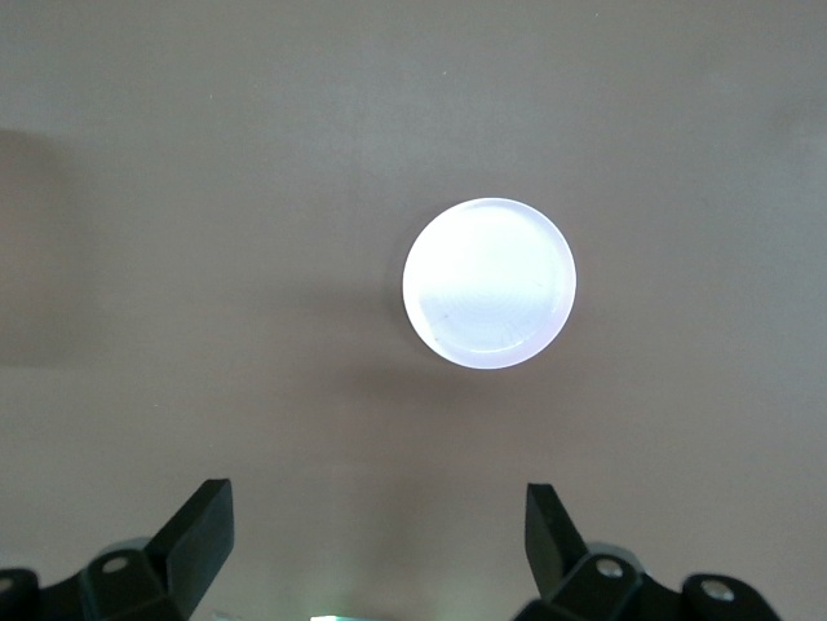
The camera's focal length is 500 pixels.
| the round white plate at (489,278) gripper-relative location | right by 4 in, up by 2 in and forward by 15 in |
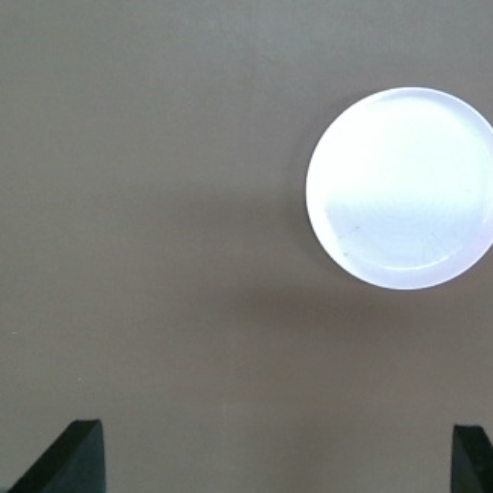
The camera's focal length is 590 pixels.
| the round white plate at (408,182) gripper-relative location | right by 4 in, up by 2 in and forward by 15 in |
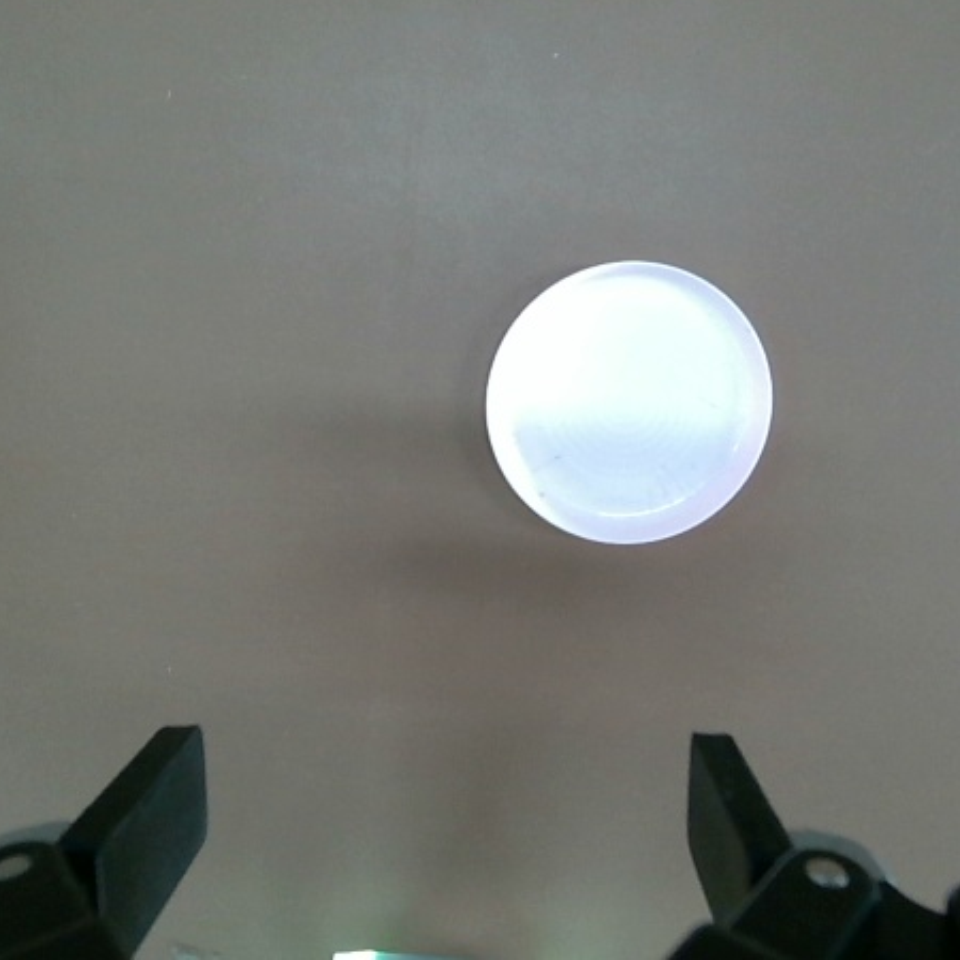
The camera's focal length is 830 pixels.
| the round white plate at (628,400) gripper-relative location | right by 4 in, up by 2 in and forward by 15 in |
